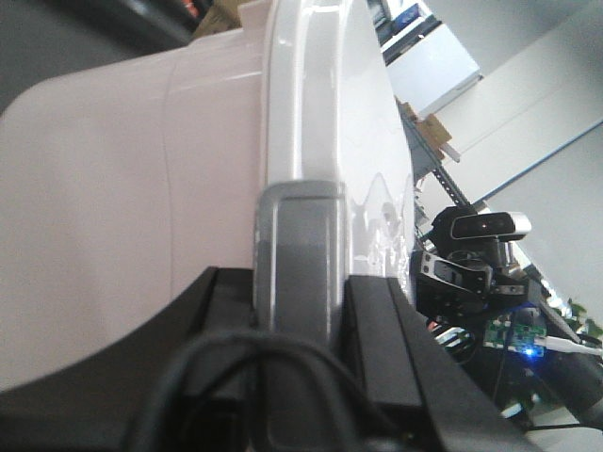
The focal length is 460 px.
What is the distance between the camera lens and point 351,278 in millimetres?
105

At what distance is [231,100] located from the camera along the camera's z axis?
0.137 metres

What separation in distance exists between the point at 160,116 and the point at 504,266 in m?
0.353

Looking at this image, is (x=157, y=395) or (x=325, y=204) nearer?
(x=157, y=395)

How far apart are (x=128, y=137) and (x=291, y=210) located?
0.249 feet

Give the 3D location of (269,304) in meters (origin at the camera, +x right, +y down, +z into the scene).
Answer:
(-0.004, 0.021, 0.097)

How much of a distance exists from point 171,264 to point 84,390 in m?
0.078

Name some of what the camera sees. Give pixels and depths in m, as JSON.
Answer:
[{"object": "white lid", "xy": [320, 113], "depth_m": 0.116}, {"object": "grey latch", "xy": [299, 235], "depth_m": 0.099}]

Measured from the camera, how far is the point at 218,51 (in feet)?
0.491

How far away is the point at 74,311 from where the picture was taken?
0.512ft

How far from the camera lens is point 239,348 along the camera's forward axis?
0.080m

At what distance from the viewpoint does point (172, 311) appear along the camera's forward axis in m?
0.091

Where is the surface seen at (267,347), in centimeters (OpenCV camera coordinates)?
(-0.4, 2.7, 8.8)

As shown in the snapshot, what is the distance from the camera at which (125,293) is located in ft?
0.489

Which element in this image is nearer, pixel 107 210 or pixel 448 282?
pixel 107 210

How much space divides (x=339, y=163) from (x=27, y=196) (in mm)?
116

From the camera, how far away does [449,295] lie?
0.393 m
